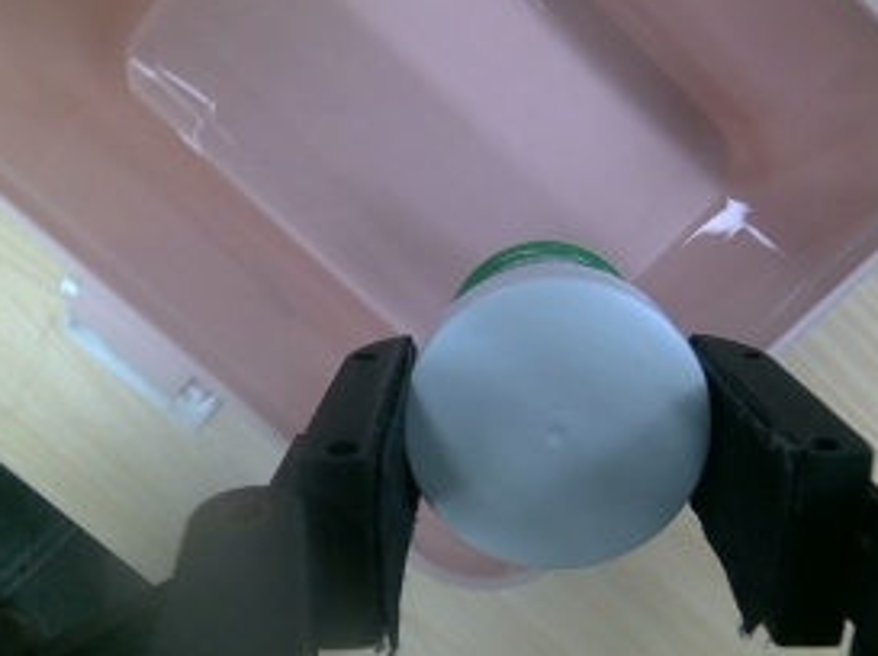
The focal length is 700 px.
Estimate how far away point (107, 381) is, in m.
0.30
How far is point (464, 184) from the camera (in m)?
0.27
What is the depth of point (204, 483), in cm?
30.7
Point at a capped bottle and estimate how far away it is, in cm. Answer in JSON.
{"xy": [557, 422], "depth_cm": 8.9}
